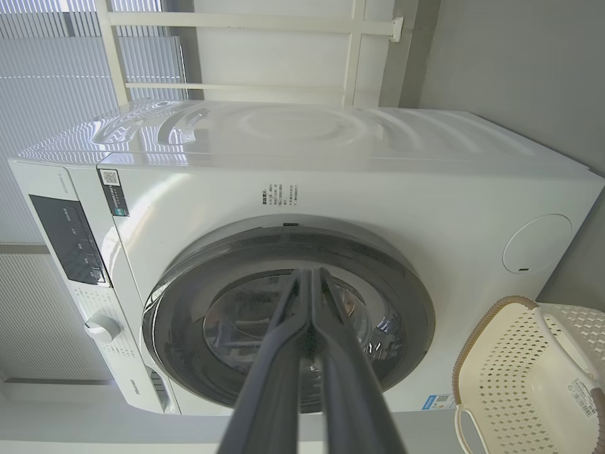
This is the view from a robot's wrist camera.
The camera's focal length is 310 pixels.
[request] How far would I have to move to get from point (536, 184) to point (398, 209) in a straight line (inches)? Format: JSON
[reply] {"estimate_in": 6.5}
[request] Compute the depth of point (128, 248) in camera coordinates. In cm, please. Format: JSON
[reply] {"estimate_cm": 40.9}
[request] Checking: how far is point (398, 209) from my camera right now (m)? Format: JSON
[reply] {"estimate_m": 0.380}
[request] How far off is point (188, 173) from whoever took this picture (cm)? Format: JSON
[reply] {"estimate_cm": 35.7}
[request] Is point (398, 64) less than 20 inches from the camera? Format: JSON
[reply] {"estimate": false}
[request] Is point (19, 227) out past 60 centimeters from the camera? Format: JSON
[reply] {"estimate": true}
